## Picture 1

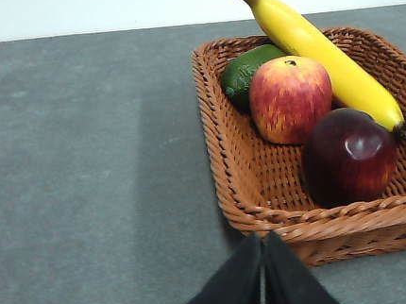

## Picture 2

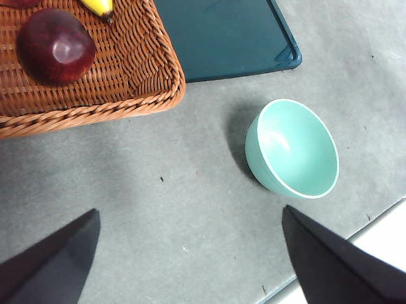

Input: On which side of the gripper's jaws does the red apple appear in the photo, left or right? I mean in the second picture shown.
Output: left
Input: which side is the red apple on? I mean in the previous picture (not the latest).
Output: right
